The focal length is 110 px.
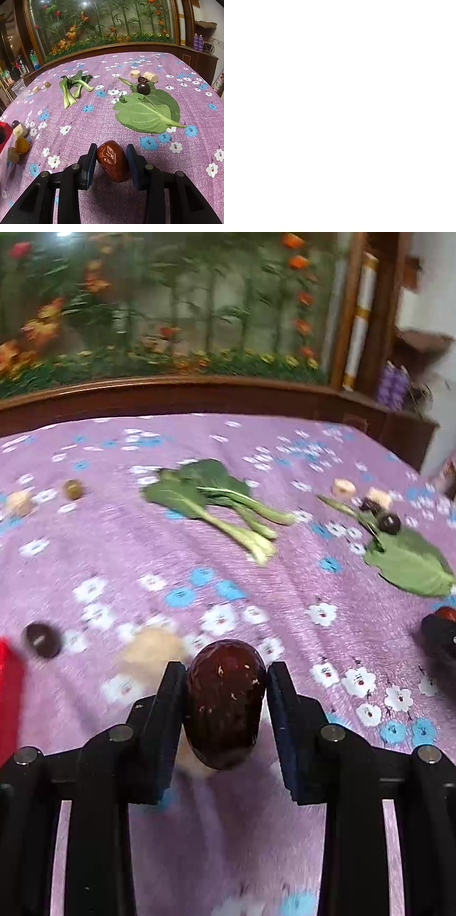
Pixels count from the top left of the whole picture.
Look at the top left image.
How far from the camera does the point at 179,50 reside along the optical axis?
2.999ft

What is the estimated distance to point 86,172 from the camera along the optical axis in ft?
0.23

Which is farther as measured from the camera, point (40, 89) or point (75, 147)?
point (40, 89)

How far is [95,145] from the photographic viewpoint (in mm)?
113

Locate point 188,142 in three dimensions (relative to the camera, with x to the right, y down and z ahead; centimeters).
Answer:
(11.4, 4.3, 12.3)

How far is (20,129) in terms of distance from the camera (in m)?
0.17

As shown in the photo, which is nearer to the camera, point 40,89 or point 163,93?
point 163,93

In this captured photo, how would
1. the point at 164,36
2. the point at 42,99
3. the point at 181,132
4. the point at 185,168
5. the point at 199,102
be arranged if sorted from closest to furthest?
the point at 185,168, the point at 181,132, the point at 199,102, the point at 42,99, the point at 164,36

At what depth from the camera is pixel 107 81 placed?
0.932ft

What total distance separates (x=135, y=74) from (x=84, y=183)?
27.4cm

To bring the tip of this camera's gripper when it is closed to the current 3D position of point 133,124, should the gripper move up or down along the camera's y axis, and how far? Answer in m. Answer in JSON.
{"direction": "up", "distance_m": 0.025}

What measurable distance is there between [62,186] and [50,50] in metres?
1.63

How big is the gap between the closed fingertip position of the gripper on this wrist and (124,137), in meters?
0.03

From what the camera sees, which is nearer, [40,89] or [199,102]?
[199,102]

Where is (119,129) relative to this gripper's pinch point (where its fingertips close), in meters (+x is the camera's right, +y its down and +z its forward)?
(0.012, -0.017, 0.039)

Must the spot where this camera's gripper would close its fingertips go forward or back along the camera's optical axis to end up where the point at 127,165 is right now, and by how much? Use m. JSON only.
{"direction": "back", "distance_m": 0.026}

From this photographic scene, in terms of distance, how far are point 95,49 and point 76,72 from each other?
2.790 feet

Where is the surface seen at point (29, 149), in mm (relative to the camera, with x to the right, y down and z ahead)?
(-168, 74, 157)

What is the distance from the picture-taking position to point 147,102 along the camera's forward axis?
18.6 centimetres

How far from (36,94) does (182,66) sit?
23.48 inches

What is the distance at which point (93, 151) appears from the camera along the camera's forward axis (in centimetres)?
10.0

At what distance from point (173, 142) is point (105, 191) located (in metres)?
0.11

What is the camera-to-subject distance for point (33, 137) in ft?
0.59

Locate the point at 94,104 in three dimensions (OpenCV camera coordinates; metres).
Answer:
(-0.036, -0.016, 0.219)

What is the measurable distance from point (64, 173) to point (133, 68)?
0.36m

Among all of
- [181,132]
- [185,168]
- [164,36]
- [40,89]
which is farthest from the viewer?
[164,36]

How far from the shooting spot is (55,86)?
0.35 meters
